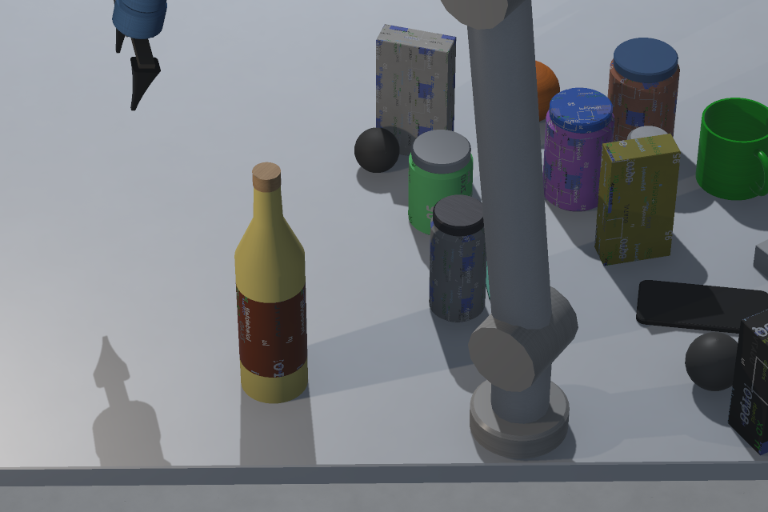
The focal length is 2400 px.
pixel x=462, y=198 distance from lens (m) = 2.73
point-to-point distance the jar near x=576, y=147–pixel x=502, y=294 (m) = 0.42
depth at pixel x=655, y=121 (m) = 2.96
